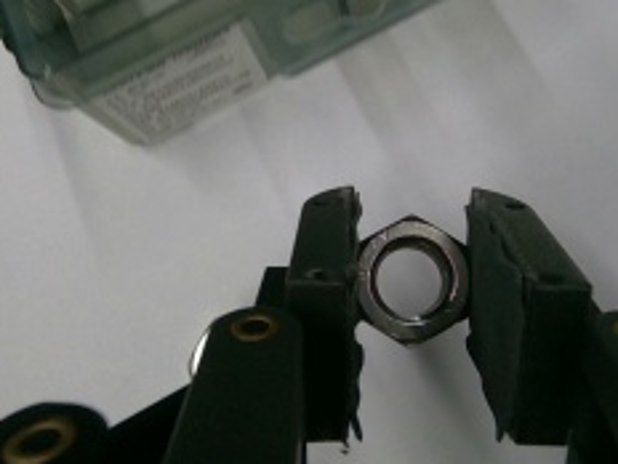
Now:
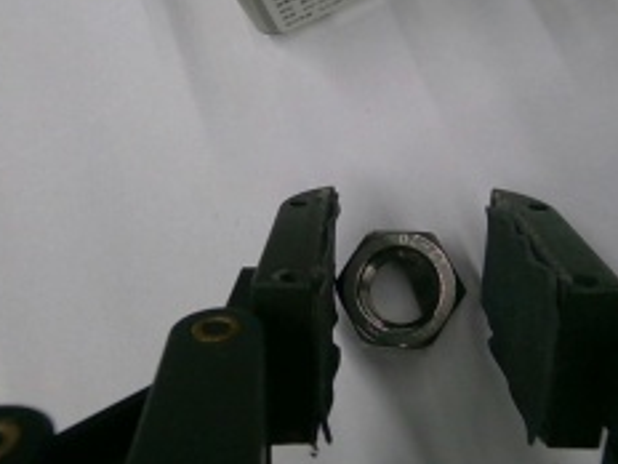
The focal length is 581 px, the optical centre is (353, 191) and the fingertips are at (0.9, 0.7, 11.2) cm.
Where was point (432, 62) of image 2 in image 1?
[276, 160]
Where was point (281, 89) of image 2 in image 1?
[151, 191]
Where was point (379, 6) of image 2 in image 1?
[233, 114]
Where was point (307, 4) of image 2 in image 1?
[164, 120]
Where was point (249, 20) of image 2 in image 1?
[116, 136]
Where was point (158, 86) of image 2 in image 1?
[45, 195]
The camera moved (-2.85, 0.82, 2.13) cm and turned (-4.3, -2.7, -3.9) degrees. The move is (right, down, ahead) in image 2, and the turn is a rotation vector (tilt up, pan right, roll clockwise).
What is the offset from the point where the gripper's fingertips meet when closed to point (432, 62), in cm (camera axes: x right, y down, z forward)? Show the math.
Match in image 1: (276, 160)
Lens distortion: small
Corrected for the turn = (276, 160) rotated by (4.3, 2.7, 3.9) degrees = (307, 112)
Disparity in x = 307 - 432 = -125 px
Pixels from centre = 307 - 353 = -46 px
Depth = (focal length * move right - pixels from centre * move ahead) / disparity = (581 * (-2.85) - (-46) * 2.13) / (-125) = (-1655.85 - (-97.98)) / (-125) = -1557.87 / (-125) = 12.5 cm
Right of the camera = (x - centre x) * depth / focal length = (432 - 353) * 12.5 / 581 = 1.7 cm
Down from the camera = (y - centre y) * depth / focal length = (62 - 191) * 12.5 / 581 = -2.8 cm
Offset = (right, down, depth) - fingertips = (1.7, -2.8, 12.5) - (0.9, 0.7, 11.2) = (0.8, -3.5, 1.3) cm
Between the fingers? no
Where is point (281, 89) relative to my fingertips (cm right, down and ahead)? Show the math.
Match in image 1: (151, 191)
Lens distortion: small
Corrected for the turn = (151, 191) rotated by (4.3, 2.7, 3.9) degrees = (182, 135)
Disparity in x = 182 - 281 = -99 px
Pixels from centre = 182 - 353 = -171 px
Depth = (focal length * move right - pixels from centre * move ahead) / disparity = (581 * (-2.85) - (-171) * 2.13) / (-99) = (-1655.85 - (-364.23)) / (-99) = -1291.62 / (-99) = 13.0 cm
Right of the camera = (x - centre x) * depth / focal length = (281 - 353) * 13.0 / 581 = -1.6 cm
Down from the camera = (y - centre y) * depth / focal length = (89 - 191) * 13.0 / 581 = -2.3 cm
Offset = (right, down, depth) - fingertips = (-1.6, -2.3, 13.0) - (0.9, 0.7, 11.2) = (-2.5, -3.0, 1.8) cm
Between the fingers? no
